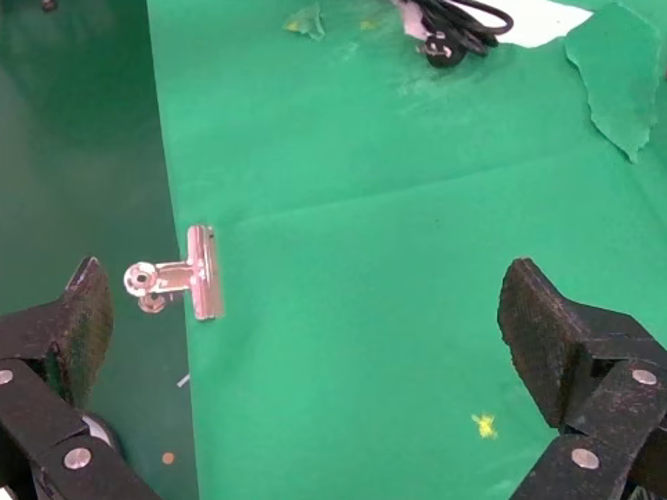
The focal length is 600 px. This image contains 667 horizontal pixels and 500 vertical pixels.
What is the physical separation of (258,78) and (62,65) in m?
1.406

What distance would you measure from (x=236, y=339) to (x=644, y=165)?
0.318 meters

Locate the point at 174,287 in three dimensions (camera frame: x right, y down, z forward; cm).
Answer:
(-11.1, 2.7, 41.2)

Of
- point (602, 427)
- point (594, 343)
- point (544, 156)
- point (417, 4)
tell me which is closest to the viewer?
point (602, 427)

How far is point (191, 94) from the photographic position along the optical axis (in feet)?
1.680

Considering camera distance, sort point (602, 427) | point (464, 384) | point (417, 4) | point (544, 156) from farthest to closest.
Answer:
point (417, 4), point (544, 156), point (464, 384), point (602, 427)

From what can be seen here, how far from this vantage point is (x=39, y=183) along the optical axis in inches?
57.99

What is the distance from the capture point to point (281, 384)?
0.390 metres

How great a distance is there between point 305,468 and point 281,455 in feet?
0.056

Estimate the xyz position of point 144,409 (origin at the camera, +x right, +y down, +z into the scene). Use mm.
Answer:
(-382, 322, 1184)

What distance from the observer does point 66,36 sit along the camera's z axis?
1719mm

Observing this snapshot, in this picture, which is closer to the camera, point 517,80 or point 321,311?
point 321,311

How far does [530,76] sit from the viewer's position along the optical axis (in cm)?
50.7

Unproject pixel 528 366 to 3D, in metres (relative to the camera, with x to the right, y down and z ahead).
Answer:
(0.042, 0.026, 0.139)

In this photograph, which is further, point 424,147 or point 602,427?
point 424,147

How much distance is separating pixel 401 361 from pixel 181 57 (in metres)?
0.336

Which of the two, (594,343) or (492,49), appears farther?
(492,49)

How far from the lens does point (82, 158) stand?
4.942 feet

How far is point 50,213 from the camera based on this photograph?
1.432 meters

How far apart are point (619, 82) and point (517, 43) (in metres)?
0.086

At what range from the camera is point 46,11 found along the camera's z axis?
1.768 m

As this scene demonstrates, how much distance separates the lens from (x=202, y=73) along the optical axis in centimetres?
52.4

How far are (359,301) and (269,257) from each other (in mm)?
72
